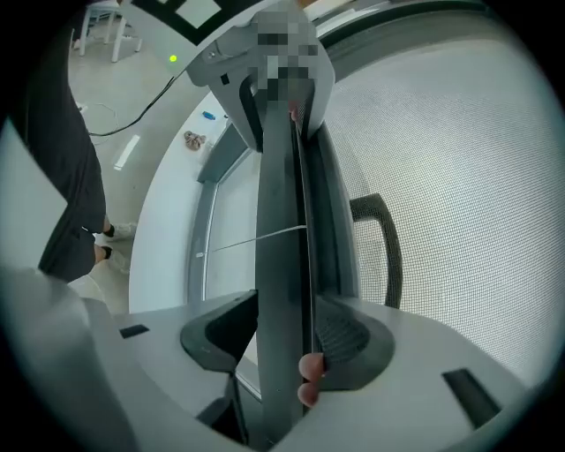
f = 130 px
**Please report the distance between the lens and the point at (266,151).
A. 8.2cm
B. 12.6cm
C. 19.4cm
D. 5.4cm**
C

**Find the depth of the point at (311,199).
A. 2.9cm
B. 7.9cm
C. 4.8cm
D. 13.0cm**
D

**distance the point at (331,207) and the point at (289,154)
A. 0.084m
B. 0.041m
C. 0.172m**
A

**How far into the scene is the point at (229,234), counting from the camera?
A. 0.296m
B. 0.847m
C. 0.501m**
C

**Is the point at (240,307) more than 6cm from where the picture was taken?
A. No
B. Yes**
B

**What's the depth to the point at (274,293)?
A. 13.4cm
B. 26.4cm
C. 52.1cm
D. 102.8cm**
A

